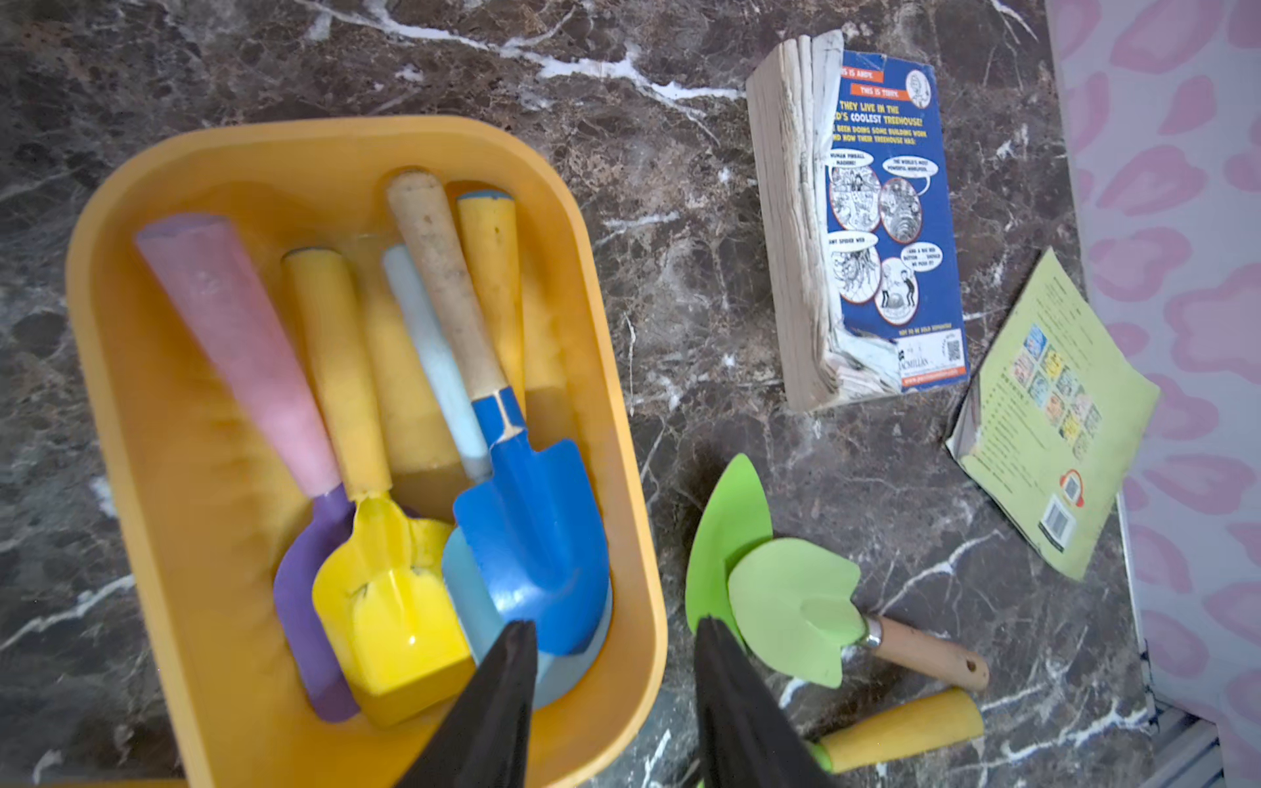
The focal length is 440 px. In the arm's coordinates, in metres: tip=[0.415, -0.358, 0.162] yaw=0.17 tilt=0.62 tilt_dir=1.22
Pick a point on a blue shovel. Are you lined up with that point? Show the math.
Blue shovel: pixel (532, 523)
Where the gripper would land if lowered straight down: (537, 528)
Error right in the image ≈ -0.003 m
Error up in the image ≈ 0.001 m
Image right, in the arm's axes = (cos(yaw), sin(yaw)) = (cos(0.17), sin(0.17)) = (0.986, 0.169)
Image up, in the arm's axes = (-sin(yaw), cos(yaw)) = (-0.169, 0.986)
Move = error right × image right + error up × image up = -0.003 × (0.986, 0.169) + 0.001 × (-0.169, 0.986) = (-0.003, 0.000) m
New position = tip + move = (0.415, -0.358) + (-0.003, 0.000) = (0.412, -0.358) m
Length of the move = √((-0.003)² + 0.000²) = 0.003 m
Lined up (within 0.02 m)? 0.003 < 0.02, so yes
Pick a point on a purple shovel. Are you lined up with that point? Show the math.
Purple shovel: pixel (194, 253)
Where the gripper would land if lowered straight down: (537, 528)
Error right in the image ≈ -0.115 m
Error up in the image ≈ 0.095 m
Image right, in the arm's axes = (cos(yaw), sin(yaw)) = (cos(0.17), sin(0.17)) = (0.986, 0.169)
Image up, in the arm's axes = (-sin(yaw), cos(yaw)) = (-0.169, 0.986)
Move = error right × image right + error up × image up = -0.115 × (0.986, 0.169) + 0.095 × (-0.169, 0.986) = (-0.129, 0.074) m
New position = tip + move = (0.415, -0.358) + (-0.129, 0.074) = (0.286, -0.284) m
Length of the move = √((-0.129)² + 0.074²) = 0.149 m
Lined up (within 0.02 m)? 0.149 ≥ 0.02, so no
